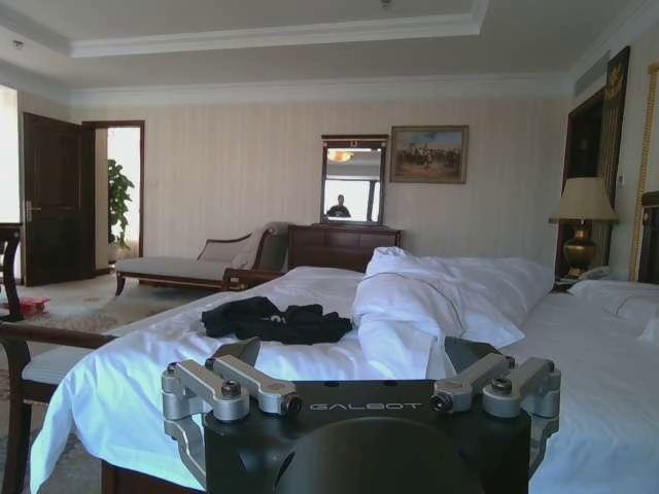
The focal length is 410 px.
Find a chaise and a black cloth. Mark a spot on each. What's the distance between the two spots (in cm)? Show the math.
Chaise: pixel (259, 249), depth: about 399.5 cm
Black cloth: pixel (248, 318), depth: about 117.7 cm
Difference across the image: about 50.6 cm
Depth difference = 399.5 - 117.7 = 281.8 cm
Straight-line distance = sqrt(difference across the image^2 + depth difference^2) = sqrt(50.6^2 + 281.8^2) = 286.3 cm
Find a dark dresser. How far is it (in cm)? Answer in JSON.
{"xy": [321, 246], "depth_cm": 412.1}
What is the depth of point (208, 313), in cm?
120.3
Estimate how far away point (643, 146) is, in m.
2.54
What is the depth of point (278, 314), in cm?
122.7
